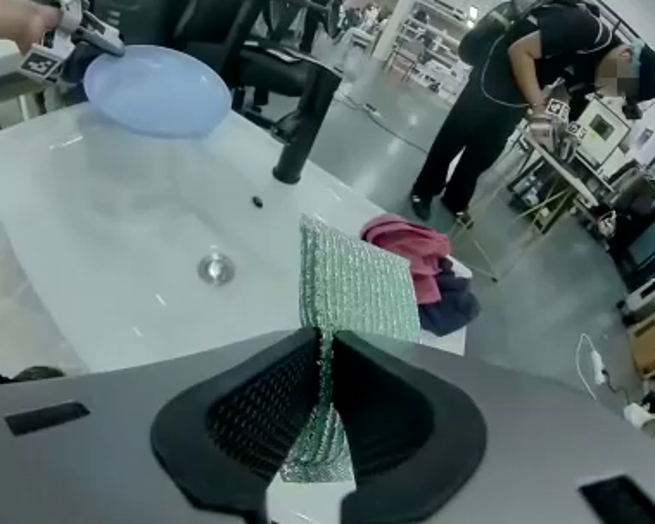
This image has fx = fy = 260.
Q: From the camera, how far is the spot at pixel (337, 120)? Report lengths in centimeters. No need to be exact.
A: Close to 178 cm.
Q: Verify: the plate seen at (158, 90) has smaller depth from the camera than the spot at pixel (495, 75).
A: Yes
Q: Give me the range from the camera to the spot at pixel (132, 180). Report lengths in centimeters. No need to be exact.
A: Depth: 29 cm.
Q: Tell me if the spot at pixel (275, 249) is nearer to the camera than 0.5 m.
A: Yes
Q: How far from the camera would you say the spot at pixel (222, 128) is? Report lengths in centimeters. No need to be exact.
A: 40 cm.
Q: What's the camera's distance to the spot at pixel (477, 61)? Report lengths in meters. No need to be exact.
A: 0.88 m.
